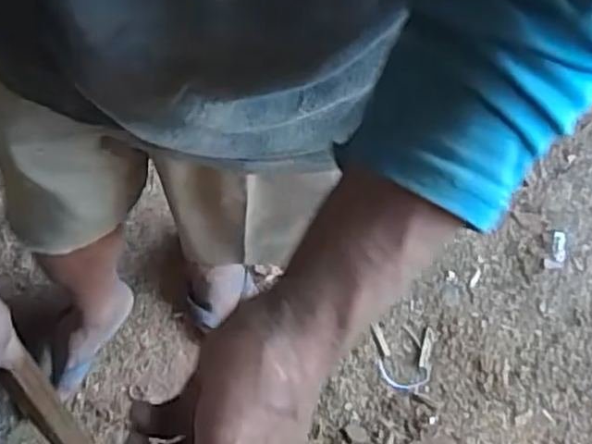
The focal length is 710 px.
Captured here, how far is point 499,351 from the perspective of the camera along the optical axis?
1212 mm

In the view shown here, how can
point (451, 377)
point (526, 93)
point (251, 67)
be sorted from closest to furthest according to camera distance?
point (526, 93), point (251, 67), point (451, 377)

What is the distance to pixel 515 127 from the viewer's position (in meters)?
0.323

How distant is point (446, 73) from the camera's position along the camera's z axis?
0.328 m

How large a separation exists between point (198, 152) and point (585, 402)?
0.916 m

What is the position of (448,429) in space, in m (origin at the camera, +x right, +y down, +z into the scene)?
(0.226, 0.319, 1.148)

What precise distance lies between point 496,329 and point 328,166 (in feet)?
2.469

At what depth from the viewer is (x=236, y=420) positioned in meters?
0.314

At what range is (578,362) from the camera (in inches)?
48.06

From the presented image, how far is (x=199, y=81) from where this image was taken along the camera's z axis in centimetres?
41.8

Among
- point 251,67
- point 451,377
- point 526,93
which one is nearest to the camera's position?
point 526,93

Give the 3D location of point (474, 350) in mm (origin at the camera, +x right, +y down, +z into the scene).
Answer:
(281, 206, 1210)

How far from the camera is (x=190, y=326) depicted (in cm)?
116.7

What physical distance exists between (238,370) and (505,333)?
974mm

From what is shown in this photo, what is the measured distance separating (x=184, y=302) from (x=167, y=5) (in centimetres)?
88.2

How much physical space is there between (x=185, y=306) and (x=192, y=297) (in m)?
0.021

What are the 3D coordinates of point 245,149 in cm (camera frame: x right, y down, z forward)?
(-3.9, -5.4, 52.3)

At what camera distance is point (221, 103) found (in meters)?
0.454

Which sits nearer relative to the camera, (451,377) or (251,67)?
(251,67)

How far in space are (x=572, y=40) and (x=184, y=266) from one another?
949 mm

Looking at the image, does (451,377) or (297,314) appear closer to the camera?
(297,314)

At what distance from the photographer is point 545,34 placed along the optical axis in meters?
0.306
